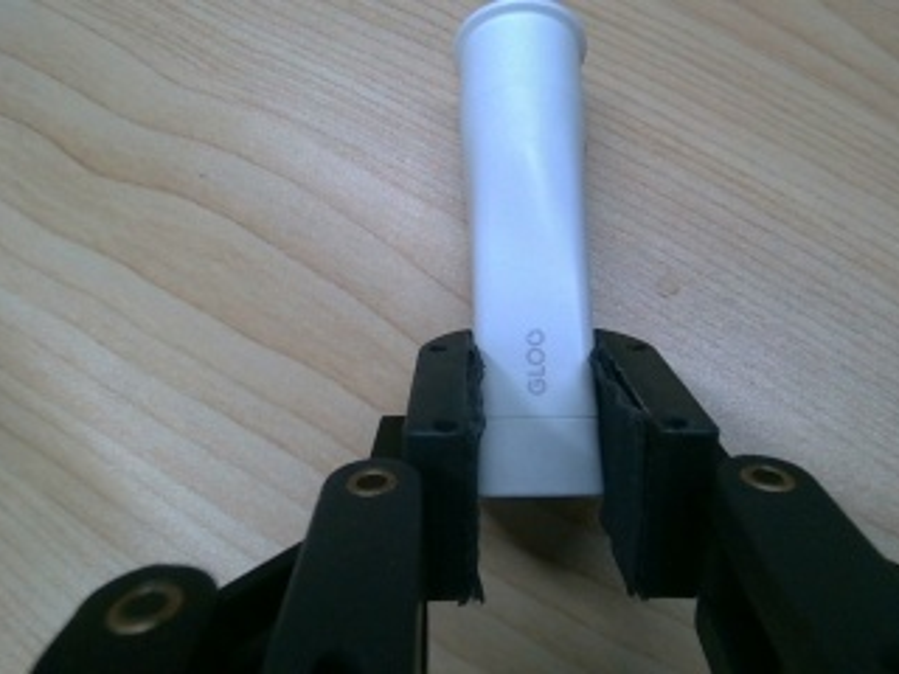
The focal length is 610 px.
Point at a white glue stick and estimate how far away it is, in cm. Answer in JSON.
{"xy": [529, 254], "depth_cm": 8.3}
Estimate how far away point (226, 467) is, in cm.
11.1
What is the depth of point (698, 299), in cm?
12.0
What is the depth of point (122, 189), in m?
0.130
